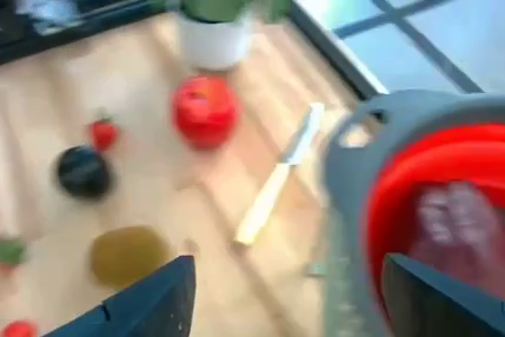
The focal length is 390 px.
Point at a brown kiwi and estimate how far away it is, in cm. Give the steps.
Pixel: (128, 249)
Edge pixels: (92, 271), (160, 237)
Size in the image = √((160 - 92)² + (271 - 237)²) = 76 px
Physical size ≈ 6.8 cm
Depth = focal length · physical size / size in the image = 390 · 6.8 / 76 = 34.9 cm
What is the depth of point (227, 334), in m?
0.364
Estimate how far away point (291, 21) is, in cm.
57.5
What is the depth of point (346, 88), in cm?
51.4
